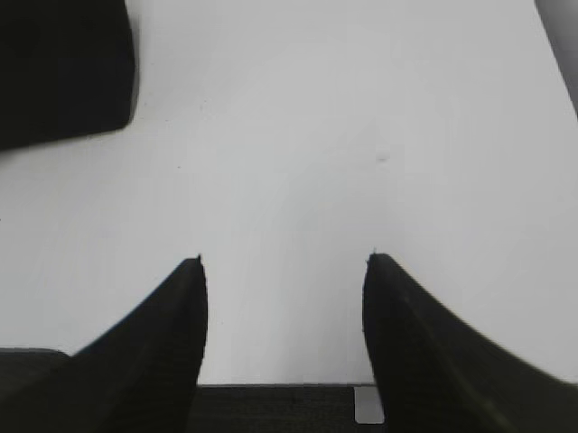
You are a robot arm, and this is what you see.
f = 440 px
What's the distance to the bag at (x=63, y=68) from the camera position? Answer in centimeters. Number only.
33.6
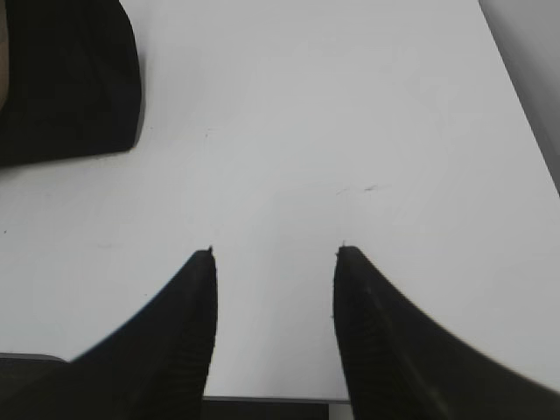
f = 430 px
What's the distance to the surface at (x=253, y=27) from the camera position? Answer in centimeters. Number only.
50.8
